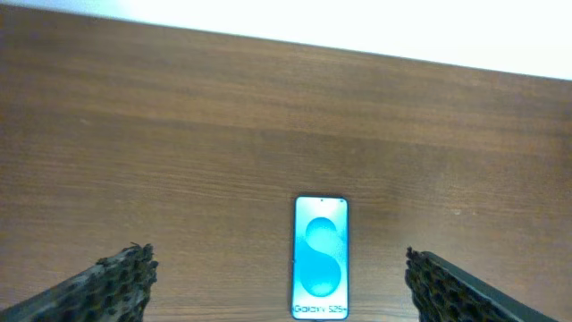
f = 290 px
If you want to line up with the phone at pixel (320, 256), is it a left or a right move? right
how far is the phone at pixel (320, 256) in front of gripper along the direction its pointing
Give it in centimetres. 22.2 cm
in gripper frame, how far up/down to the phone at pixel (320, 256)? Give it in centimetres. down: 21.2 cm
